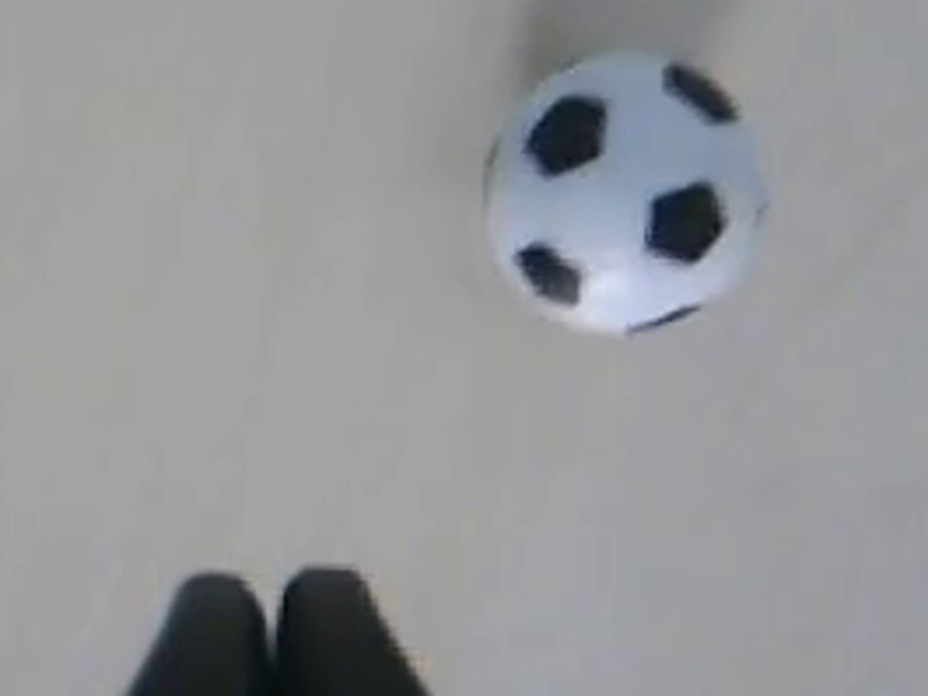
In reality, the soccer ball is 34 mm wide.
